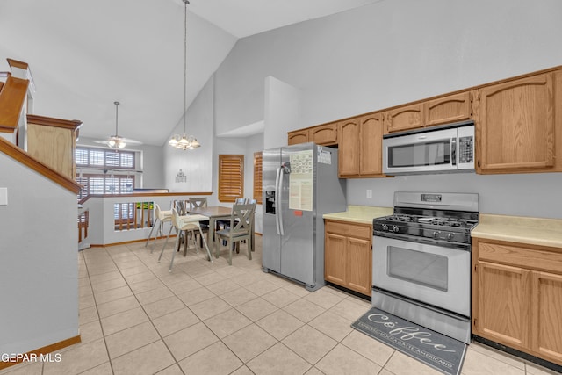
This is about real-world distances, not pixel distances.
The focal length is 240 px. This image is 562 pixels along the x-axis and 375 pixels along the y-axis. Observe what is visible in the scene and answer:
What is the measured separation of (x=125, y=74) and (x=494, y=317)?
7.67 metres

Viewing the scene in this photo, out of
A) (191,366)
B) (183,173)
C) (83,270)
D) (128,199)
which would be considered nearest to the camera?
(191,366)

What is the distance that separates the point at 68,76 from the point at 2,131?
527 centimetres

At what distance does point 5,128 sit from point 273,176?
2.48m

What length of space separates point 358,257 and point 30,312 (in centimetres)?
277

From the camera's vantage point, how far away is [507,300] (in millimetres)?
1751

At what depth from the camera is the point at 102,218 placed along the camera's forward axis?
4586 millimetres

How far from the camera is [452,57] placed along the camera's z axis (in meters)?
2.55

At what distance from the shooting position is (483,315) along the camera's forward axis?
6.06 ft

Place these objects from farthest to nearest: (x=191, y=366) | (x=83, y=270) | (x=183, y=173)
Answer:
(x=183, y=173) → (x=83, y=270) → (x=191, y=366)

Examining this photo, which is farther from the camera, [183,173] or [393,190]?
[183,173]

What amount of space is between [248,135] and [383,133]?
4271 mm

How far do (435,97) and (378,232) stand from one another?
55.9 inches

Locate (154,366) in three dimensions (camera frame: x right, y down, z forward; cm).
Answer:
(-86, 122, 164)

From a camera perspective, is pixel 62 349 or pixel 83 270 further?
pixel 83 270

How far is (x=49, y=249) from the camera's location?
1.77 metres

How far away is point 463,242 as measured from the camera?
190cm

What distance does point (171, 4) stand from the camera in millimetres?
4449

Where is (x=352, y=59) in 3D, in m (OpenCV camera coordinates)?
(1.01, -1.81, 3.41)

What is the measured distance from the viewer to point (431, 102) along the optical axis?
2354mm

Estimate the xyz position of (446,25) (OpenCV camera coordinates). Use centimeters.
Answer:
(178, -173, 258)

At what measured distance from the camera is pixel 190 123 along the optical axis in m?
7.57
